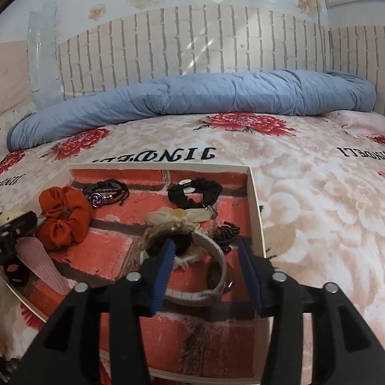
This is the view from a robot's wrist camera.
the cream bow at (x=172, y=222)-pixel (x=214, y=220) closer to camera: the cream bow at (x=172, y=222)
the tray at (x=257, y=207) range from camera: 171 mm
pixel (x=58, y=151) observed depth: 495 mm
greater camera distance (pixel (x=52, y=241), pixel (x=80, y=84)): pixel (x=80, y=84)
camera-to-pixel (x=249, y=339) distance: 99 mm
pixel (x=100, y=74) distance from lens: 863 mm
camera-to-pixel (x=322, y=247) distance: 151 mm
